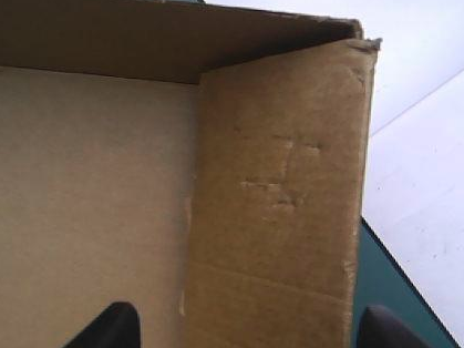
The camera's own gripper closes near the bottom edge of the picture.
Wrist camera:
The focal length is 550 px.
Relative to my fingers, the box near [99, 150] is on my left.
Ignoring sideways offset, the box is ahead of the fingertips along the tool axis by 17 cm.
